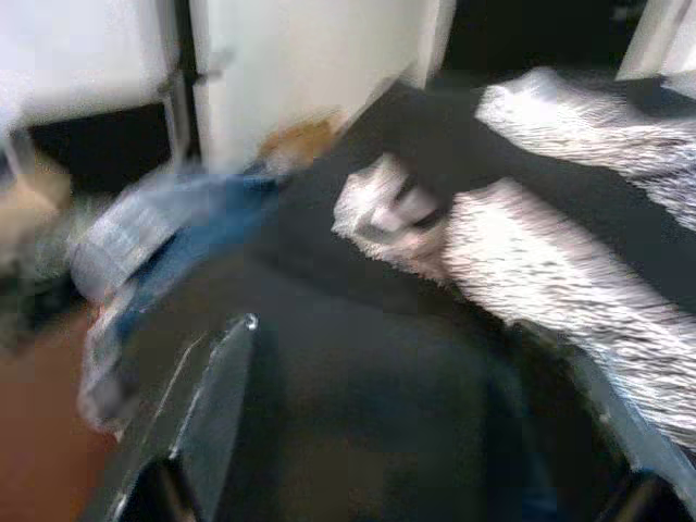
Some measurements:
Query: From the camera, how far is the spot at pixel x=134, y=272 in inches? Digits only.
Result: 6.5
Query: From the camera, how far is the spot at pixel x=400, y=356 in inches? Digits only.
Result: 4.3
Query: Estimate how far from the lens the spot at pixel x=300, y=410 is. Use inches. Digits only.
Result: 4.0
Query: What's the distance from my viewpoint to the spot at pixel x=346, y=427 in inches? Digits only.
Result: 3.9
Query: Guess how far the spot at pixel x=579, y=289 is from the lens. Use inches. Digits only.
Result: 4.7
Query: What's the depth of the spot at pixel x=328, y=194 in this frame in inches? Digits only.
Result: 6.8
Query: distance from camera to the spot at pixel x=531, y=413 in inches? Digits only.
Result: 3.5
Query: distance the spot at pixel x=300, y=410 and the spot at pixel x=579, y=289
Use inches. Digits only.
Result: 3.1
